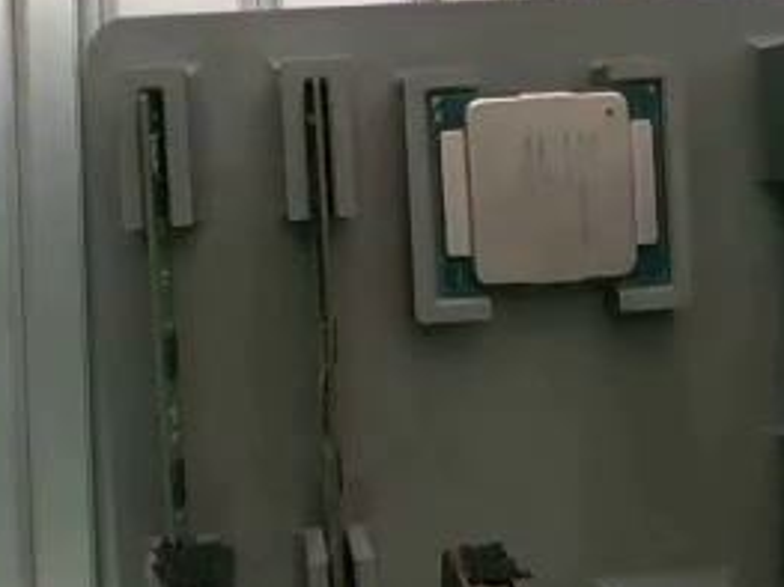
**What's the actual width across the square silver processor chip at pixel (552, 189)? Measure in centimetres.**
3.8 cm

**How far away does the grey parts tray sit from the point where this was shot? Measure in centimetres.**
28.2 cm

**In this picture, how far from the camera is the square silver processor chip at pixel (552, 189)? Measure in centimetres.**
26.7 cm

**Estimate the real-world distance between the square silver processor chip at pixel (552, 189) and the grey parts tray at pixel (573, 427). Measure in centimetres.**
6.0 cm

